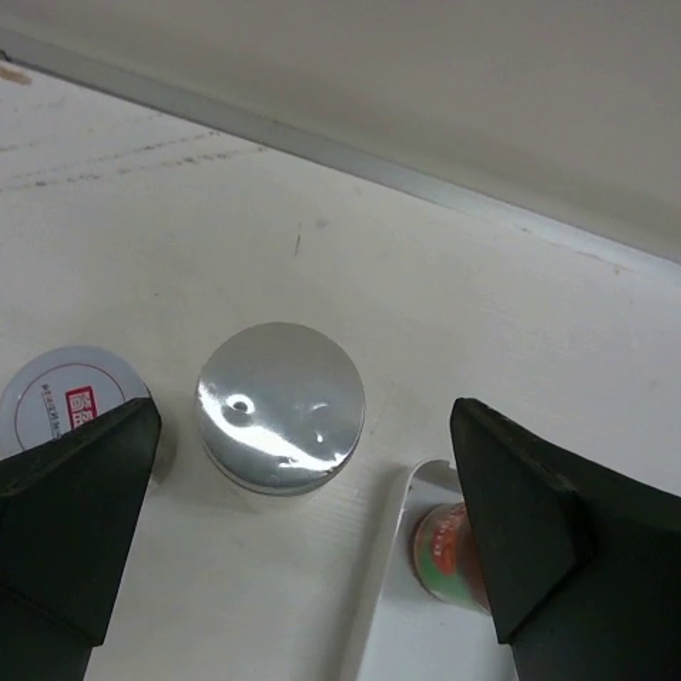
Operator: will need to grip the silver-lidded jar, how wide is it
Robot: ~5.6 centimetres.
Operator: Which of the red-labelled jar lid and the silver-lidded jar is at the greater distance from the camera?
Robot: The red-labelled jar lid.
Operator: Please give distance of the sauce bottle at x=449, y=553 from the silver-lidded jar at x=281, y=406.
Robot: ~11.8 centimetres.
